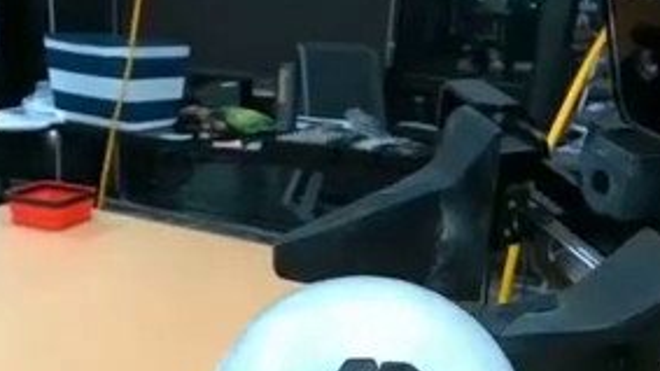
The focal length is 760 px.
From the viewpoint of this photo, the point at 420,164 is 81 inches away.
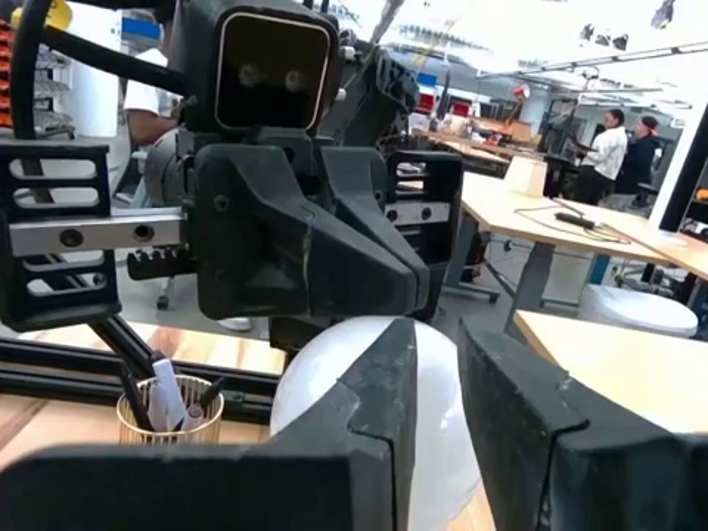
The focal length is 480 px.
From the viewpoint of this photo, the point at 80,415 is 20 inches away.
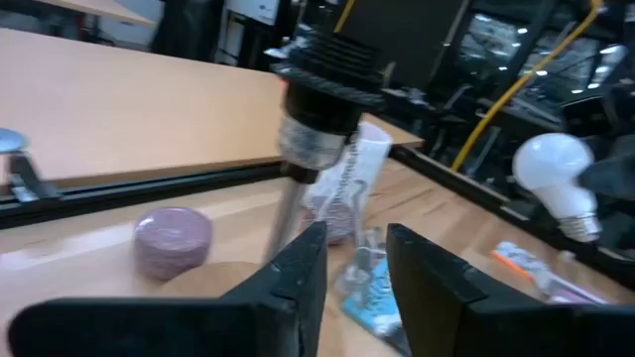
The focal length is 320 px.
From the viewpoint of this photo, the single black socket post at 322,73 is 5 inches away.
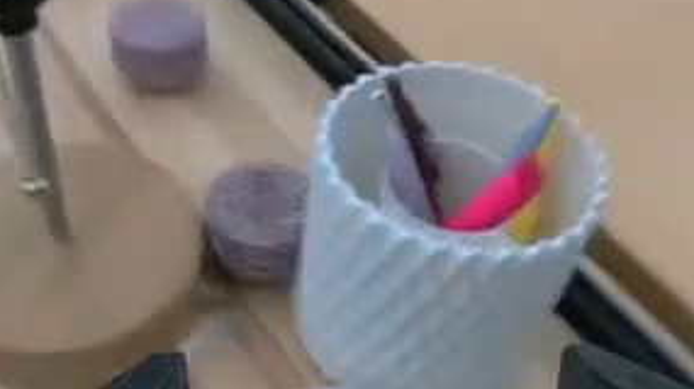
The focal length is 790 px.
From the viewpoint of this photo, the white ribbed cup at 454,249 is 11 inches away.
